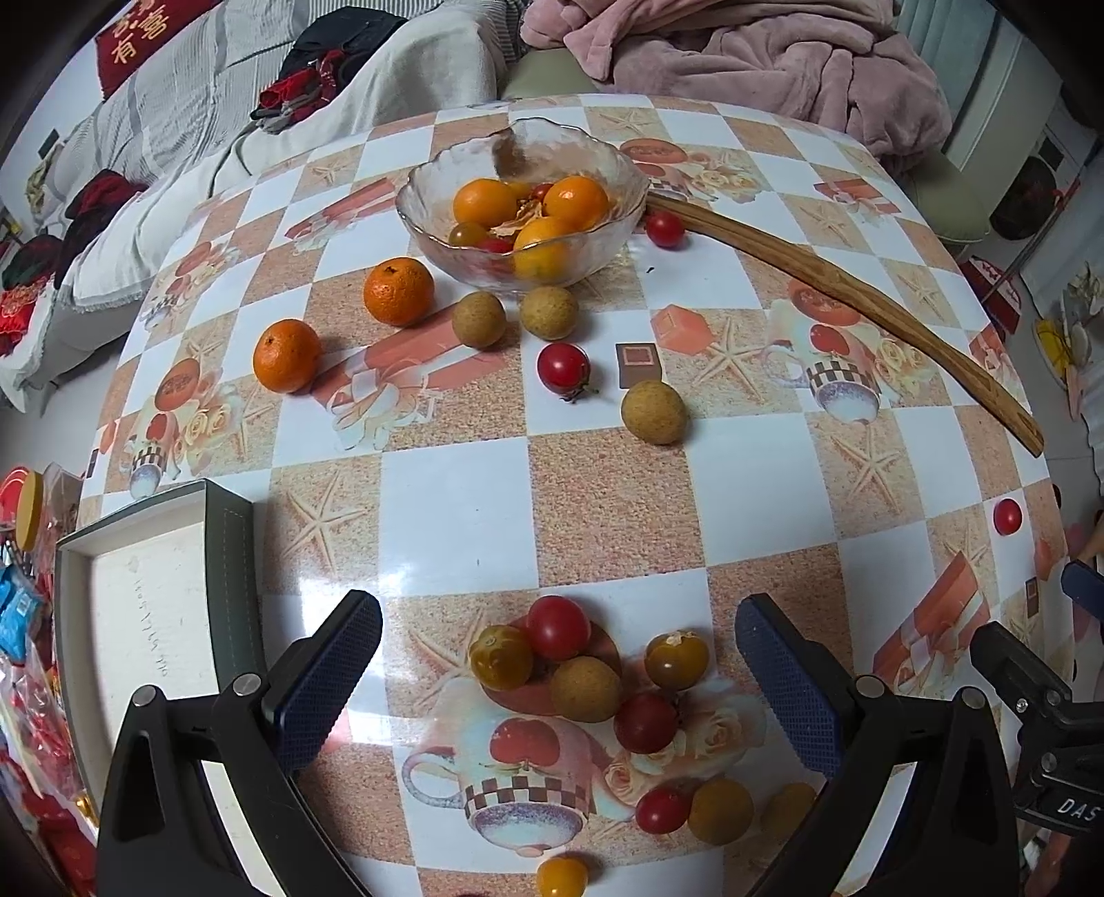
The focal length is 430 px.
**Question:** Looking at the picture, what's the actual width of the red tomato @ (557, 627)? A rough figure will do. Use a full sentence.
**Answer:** Measured across, the red tomato @ (557, 627) comes to 2 centimetres.

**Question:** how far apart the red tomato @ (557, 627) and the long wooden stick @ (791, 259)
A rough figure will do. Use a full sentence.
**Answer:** The actual distance between the red tomato @ (557, 627) and the long wooden stick @ (791, 259) is close to 24 centimetres.

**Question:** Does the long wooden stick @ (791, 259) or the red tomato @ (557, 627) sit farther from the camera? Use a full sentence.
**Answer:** Between the long wooden stick @ (791, 259) and the red tomato @ (557, 627), the greater distance from the camera belongs to the long wooden stick.

